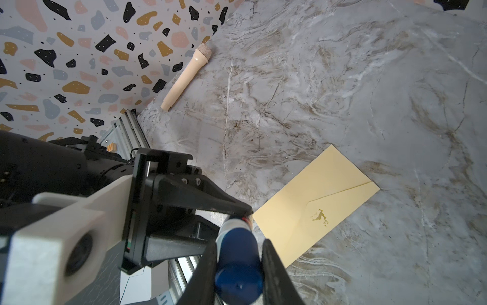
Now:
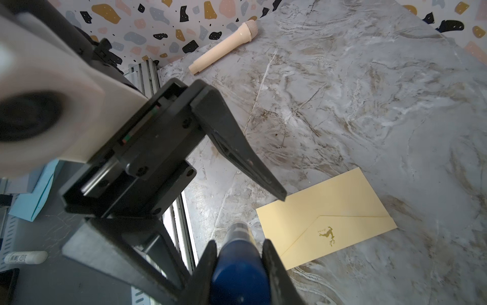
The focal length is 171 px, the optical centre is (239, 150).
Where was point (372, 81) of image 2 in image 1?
[323, 59]
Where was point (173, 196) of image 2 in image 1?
moved
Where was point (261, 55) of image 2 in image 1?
[221, 71]
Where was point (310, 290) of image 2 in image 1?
[318, 274]
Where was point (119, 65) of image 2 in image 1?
[102, 126]
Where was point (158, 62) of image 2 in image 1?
[135, 109]
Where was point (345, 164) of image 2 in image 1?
[319, 146]
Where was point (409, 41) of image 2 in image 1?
[347, 9]
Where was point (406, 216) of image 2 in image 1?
[386, 175]
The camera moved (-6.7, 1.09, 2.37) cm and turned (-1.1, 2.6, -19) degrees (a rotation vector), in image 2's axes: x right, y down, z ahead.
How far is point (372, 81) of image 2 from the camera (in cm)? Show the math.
Match in image 1: (323, 59)
Lens distortion: small, but non-square pixels can throw off triangulation
Depth by eye ≈ 40.1 cm
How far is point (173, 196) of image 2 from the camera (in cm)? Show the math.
Match in image 1: it moved, so can't triangulate
Depth by eye ≈ 15.1 cm
